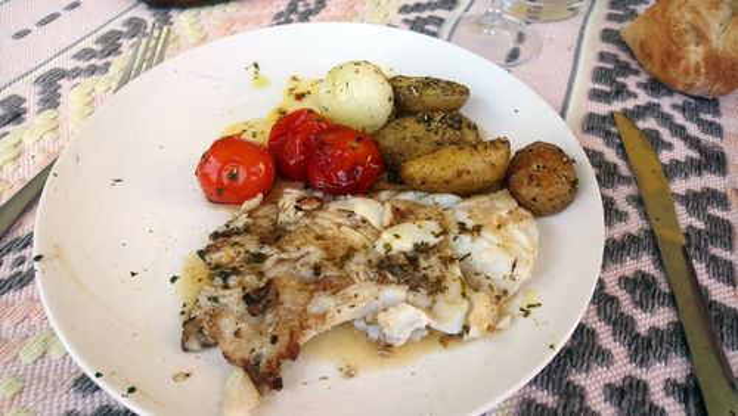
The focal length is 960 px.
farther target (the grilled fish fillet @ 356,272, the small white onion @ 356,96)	small white onion
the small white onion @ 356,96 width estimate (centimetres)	3.5
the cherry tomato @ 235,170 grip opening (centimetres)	3.5
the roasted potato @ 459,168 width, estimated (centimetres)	2.1
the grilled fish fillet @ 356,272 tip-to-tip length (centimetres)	13.8
